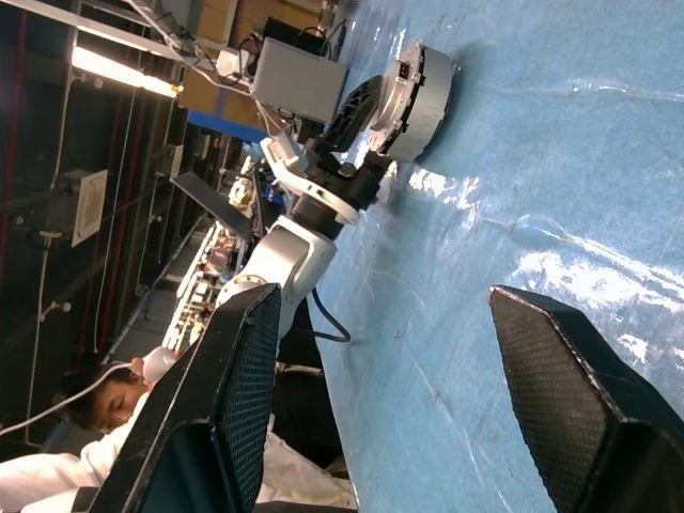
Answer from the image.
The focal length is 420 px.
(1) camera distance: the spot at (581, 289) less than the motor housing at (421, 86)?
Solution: Yes.
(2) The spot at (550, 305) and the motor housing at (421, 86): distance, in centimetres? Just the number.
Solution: 25.2
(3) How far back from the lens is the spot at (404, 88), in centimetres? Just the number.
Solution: 30.1
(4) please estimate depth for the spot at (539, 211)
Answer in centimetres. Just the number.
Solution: 19.2
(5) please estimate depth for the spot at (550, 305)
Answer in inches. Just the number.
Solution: 3.2
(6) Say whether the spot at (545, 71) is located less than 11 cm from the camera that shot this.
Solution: No.
